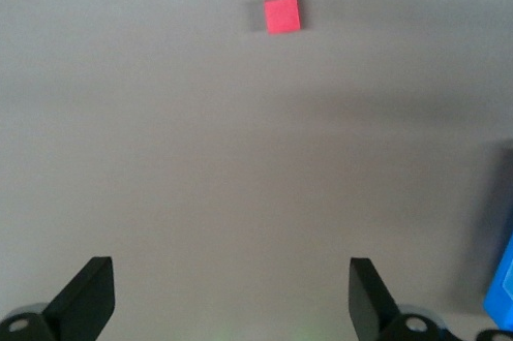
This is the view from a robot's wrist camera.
the red cube L-R distance from jaws: 3.4 centimetres right
Up or down in image to aim the jaws at the red cube: up
forward gap from the jaw tips along the gripper's axis to the red cube: 27.6 centimetres
